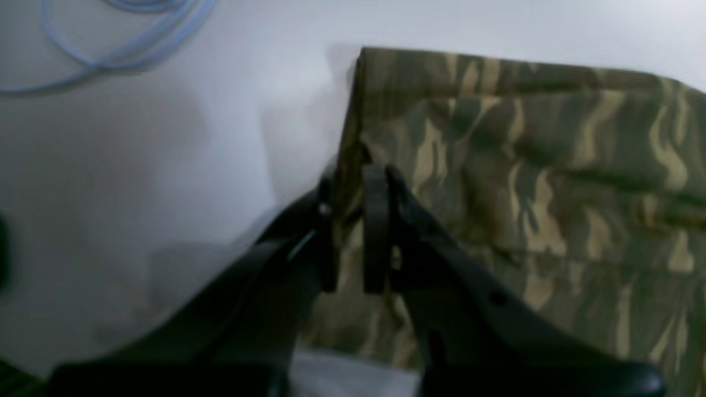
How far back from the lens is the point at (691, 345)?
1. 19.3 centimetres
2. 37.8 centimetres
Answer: 1.
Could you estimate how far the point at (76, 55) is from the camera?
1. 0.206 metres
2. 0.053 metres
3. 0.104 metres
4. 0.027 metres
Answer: 1.
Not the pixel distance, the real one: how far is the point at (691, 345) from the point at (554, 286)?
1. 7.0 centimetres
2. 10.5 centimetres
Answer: 2.
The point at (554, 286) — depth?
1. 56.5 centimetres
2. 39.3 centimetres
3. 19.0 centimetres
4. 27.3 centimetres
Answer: 3.
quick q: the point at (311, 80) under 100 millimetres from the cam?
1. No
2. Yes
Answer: 1.
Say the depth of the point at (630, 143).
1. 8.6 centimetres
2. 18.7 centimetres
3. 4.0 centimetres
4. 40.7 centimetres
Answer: 2.
